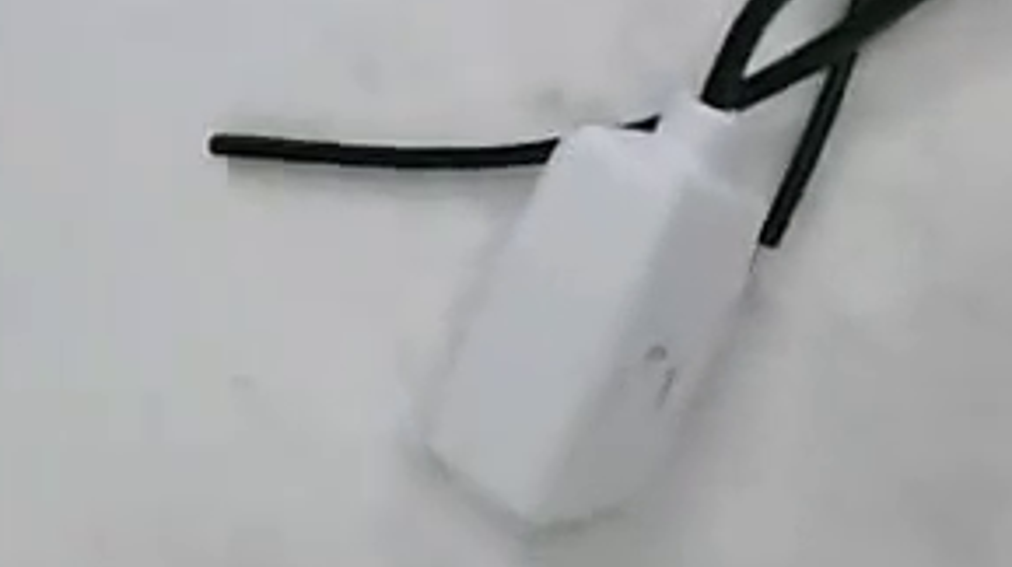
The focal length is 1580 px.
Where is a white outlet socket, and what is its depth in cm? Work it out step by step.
Pixel: (600, 316)
Edges: (495, 505), (706, 106)
Size in the image = √((706 - 495)² + (505 - 106)²) = 451 px
Physical size ≈ 5.6 cm
Distance = focal length · physical size / size in the image = 1580 · 5.6 / 451 = 19.6 cm
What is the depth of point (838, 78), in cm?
20.5
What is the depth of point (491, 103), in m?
0.226
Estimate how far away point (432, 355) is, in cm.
23.2
